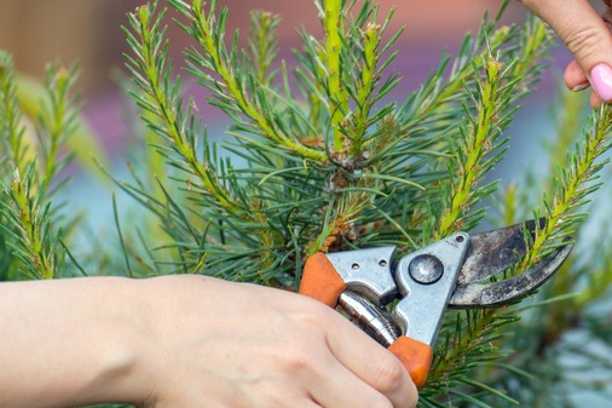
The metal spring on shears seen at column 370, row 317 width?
1.4 centimeters

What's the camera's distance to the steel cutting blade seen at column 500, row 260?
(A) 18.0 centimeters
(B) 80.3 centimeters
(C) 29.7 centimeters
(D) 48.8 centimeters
(B)

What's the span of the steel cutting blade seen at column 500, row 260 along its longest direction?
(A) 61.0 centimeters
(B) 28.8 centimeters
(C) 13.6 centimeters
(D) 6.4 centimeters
(D)

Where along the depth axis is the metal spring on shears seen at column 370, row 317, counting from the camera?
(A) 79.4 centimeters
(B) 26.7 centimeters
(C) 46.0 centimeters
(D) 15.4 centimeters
(A)

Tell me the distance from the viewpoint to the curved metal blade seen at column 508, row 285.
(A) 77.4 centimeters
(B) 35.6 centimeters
(A)

